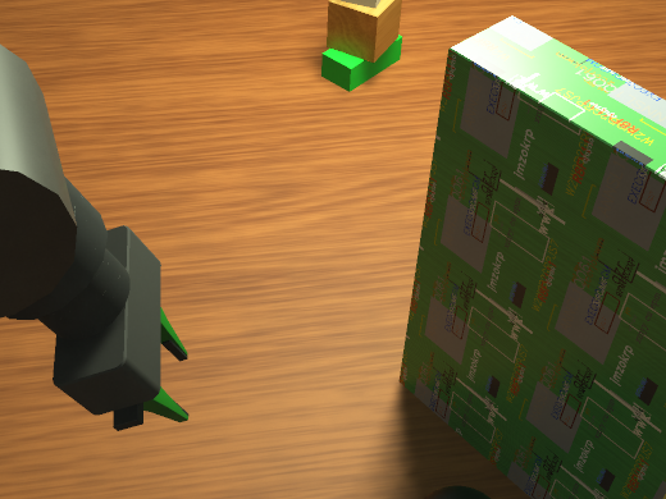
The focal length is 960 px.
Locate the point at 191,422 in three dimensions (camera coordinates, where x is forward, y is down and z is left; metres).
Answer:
(0.725, 0.131, 0.107)

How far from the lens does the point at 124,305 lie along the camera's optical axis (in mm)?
498

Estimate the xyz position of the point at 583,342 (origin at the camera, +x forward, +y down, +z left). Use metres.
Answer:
(0.569, 0.054, -0.147)

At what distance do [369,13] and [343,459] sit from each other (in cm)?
47.5

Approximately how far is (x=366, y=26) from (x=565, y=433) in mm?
512

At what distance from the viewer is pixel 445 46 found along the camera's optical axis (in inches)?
42.95

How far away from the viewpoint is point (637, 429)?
569 millimetres

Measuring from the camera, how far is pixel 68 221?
1.314ft

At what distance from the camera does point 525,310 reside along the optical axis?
596 mm

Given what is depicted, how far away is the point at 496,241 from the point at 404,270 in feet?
0.860

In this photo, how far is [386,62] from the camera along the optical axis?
1050mm

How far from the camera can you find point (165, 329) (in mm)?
575

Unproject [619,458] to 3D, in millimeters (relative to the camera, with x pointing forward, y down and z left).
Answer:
(594, 128, -175)

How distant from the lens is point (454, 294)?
64.7 centimetres

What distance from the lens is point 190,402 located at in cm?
73.8
